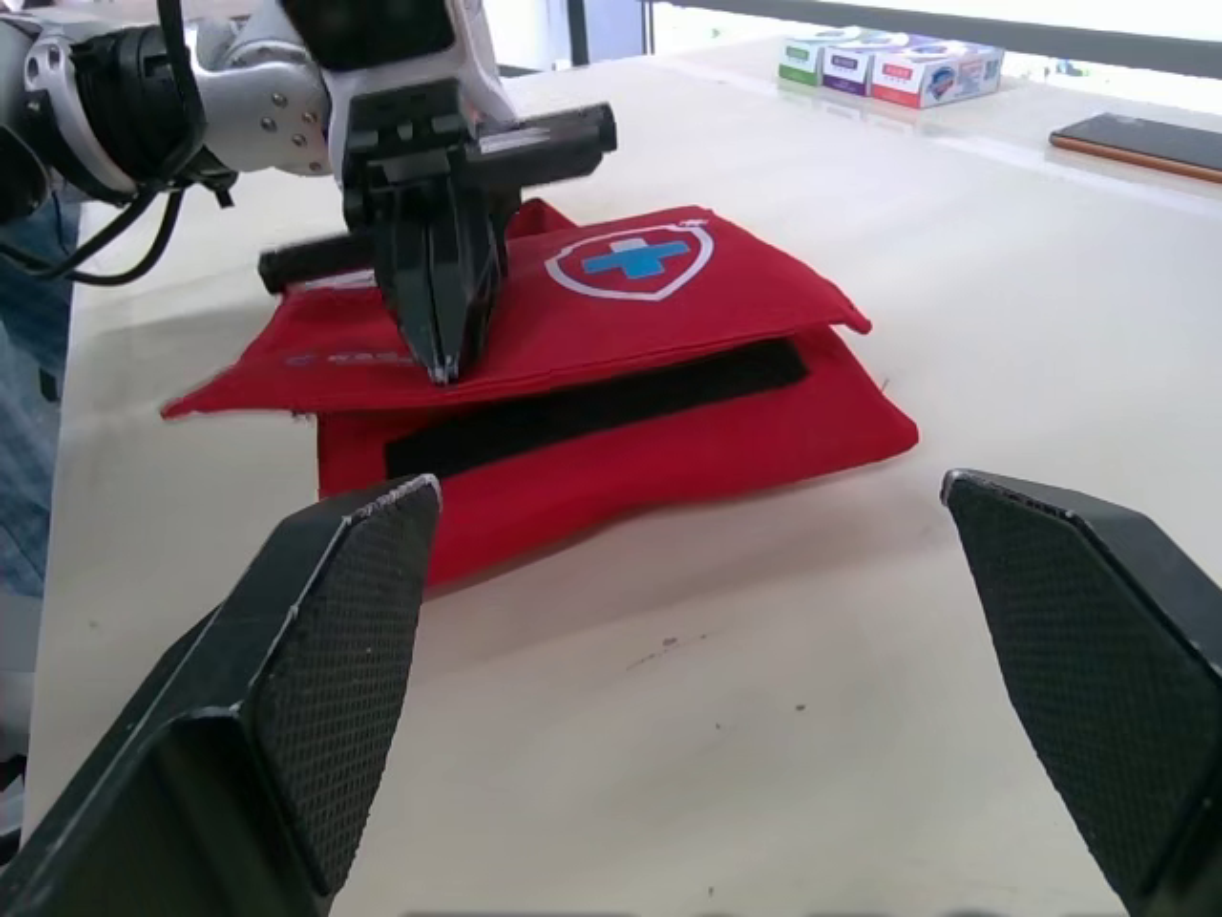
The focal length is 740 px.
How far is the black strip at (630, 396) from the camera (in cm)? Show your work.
True size ~ 13.5 cm
Edge pixels: (386, 462), (797, 352)
Apparent size = sqrt((797 - 386)**2 + (462 - 352)**2) = 425 px
Depth = focal length * true size / apparent size = 740 * 13.5 / 425 = 23.5 cm
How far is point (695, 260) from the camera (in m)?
0.239
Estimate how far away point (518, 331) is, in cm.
21.5
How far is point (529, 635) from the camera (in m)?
0.203
